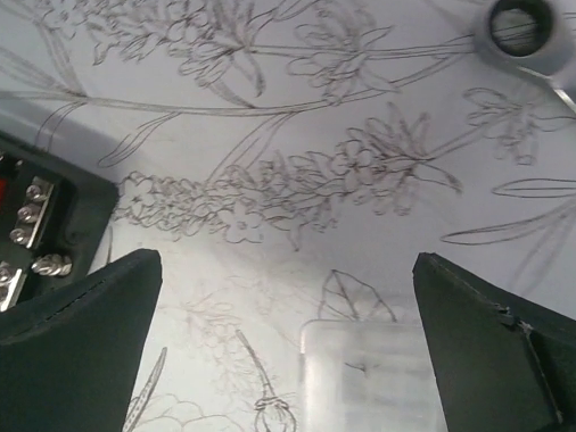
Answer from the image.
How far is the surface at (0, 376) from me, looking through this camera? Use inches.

2.8 inches

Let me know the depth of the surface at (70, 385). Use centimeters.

9.1 centimeters

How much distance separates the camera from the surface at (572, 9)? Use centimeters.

18.1 centimeters

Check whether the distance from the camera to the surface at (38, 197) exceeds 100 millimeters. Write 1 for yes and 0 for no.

1

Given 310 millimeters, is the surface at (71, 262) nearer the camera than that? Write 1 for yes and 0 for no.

1

